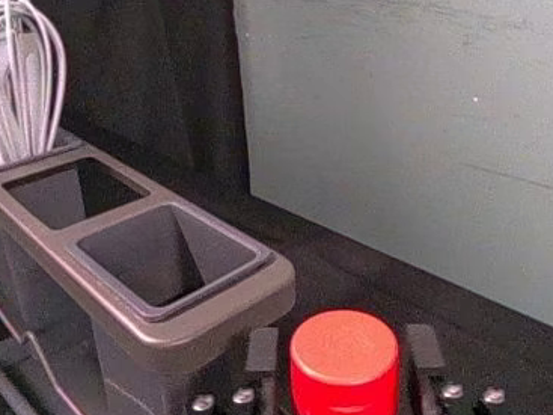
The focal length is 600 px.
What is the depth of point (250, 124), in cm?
103.5
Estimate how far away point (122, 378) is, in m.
0.226
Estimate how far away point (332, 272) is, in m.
0.481
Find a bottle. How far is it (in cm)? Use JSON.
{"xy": [344, 352], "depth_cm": 14.4}
